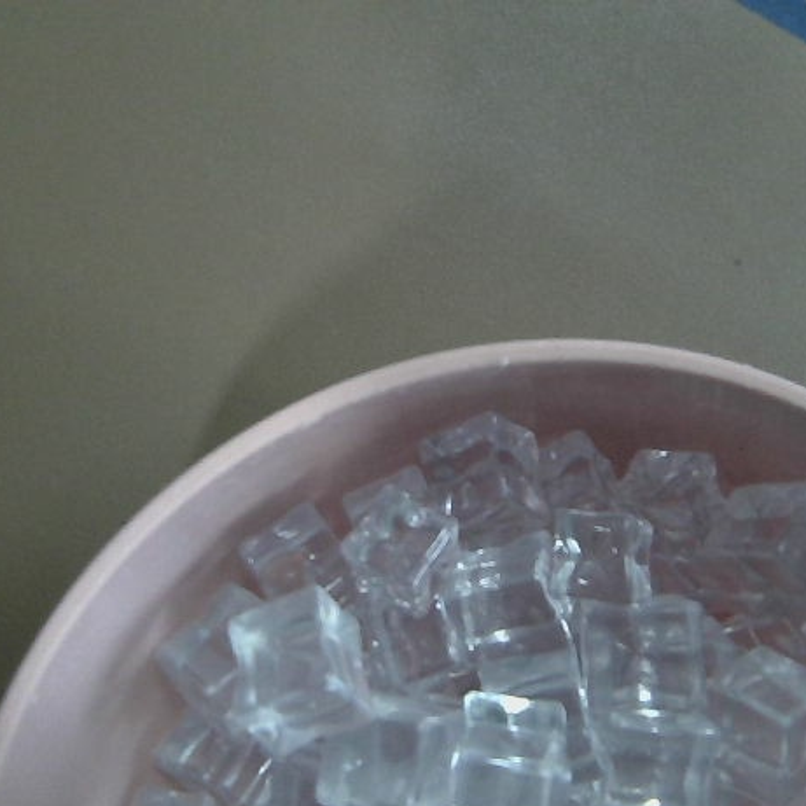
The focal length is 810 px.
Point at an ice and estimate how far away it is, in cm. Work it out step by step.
Location: (296, 646)
Opposite edges: (264, 605), (317, 737)
Size in pixels = sqrt((317 - 264)^2 + (737 - 605)^2) = 142 px
True size ≈ 2.9 cm
Distance = focal length * true size / size in pixels = 810 * 2.9 / 142 = 16.5 cm
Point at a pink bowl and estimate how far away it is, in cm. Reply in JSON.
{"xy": [86, 708], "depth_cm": 15.6}
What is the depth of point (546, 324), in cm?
22.9
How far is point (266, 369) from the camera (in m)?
0.23
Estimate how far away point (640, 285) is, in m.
0.23
